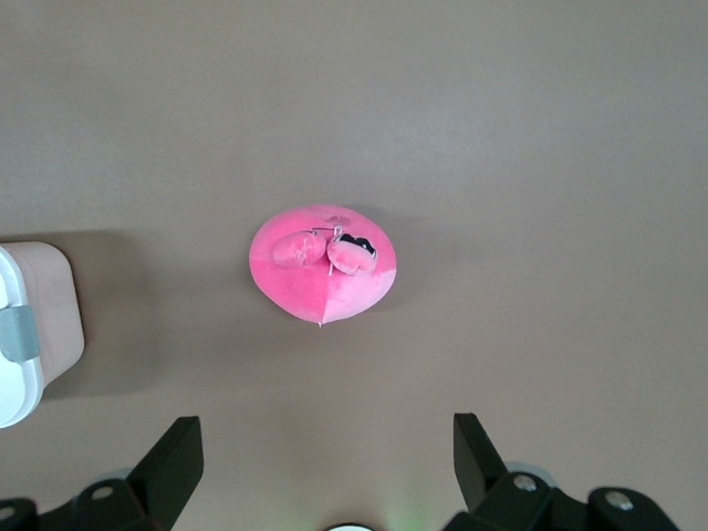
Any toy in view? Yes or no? Yes.
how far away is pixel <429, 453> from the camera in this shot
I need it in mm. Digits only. 689
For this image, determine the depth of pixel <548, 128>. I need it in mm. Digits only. 603
